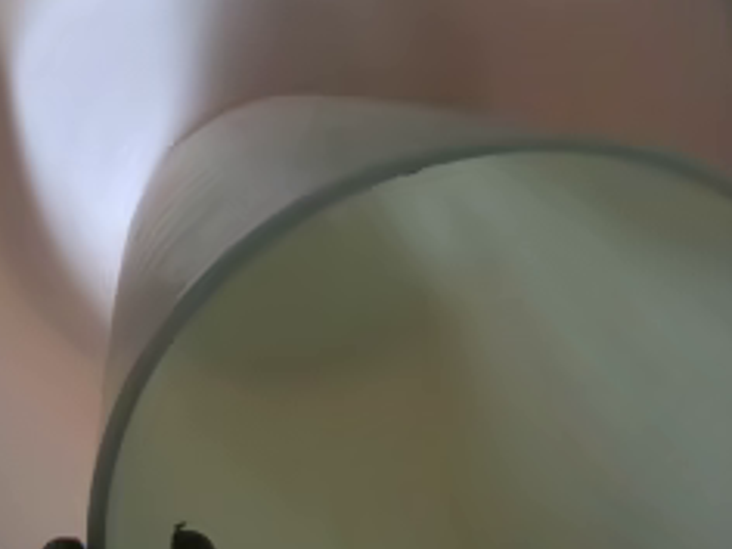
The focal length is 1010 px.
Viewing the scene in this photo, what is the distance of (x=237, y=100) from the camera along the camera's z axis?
6.27 inches

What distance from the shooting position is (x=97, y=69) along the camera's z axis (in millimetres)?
153

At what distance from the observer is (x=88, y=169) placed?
158mm

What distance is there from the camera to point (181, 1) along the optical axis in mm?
153

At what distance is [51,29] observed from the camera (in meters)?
0.148

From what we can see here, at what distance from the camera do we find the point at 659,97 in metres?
0.150

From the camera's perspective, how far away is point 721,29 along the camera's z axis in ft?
0.472

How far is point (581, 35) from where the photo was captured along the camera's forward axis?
0.498ft

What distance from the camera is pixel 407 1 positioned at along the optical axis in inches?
6.23
